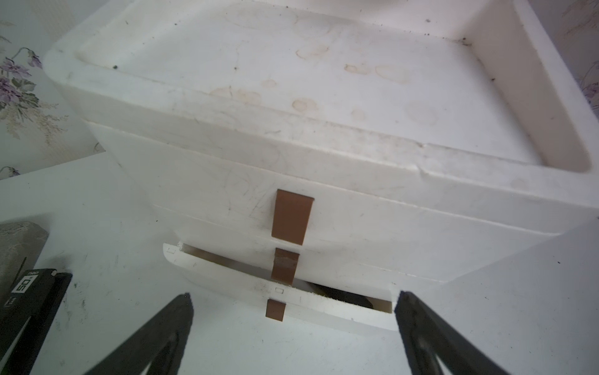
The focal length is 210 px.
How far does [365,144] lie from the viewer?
9.0 centimetres

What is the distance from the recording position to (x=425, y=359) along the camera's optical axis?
80 millimetres

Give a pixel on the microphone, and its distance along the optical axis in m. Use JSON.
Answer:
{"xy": [343, 297], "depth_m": 0.218}

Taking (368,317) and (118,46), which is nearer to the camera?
(118,46)

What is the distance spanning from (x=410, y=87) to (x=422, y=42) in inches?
2.79

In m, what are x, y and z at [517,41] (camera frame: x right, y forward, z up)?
(0.138, 0.131, 0.083)

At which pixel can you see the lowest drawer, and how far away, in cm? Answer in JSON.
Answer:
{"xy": [226, 281], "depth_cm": 21.6}

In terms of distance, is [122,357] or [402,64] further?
[402,64]

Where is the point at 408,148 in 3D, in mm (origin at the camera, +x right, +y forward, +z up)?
(48, 90, 14)

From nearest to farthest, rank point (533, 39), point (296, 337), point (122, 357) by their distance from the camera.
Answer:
1. point (122, 357)
2. point (533, 39)
3. point (296, 337)

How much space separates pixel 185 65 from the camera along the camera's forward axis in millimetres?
127

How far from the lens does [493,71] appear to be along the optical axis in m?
0.14

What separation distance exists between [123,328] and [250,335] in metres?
0.15

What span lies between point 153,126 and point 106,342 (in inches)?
10.83

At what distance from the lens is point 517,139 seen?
110mm

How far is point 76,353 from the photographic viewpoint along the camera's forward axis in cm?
23.0

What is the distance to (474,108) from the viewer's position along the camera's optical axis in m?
0.12

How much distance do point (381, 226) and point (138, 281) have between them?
0.31 meters

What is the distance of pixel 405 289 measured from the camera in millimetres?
175
